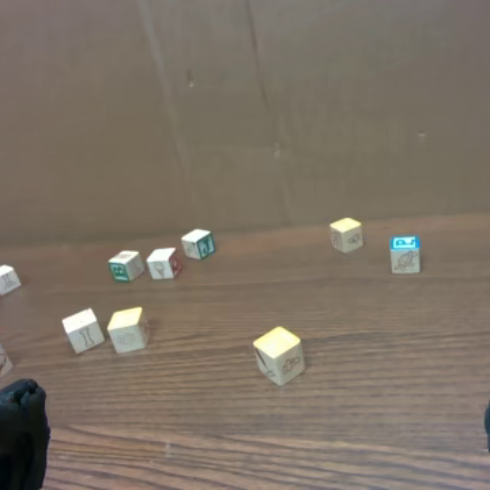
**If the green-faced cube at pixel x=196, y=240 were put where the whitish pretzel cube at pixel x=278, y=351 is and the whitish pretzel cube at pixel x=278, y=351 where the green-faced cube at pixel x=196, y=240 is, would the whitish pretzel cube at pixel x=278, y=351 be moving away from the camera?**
yes

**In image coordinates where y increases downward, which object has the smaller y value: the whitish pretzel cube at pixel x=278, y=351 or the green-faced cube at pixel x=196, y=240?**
the green-faced cube

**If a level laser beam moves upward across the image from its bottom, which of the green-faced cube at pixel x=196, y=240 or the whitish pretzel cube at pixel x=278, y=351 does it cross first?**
the whitish pretzel cube

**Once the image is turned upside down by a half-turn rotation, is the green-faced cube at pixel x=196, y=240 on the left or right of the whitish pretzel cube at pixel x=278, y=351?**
right

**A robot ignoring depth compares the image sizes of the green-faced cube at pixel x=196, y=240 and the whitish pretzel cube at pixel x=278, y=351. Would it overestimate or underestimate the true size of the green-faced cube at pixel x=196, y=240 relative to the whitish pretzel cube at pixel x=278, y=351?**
underestimate

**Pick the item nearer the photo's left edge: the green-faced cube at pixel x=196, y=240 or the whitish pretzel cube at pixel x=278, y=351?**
the green-faced cube

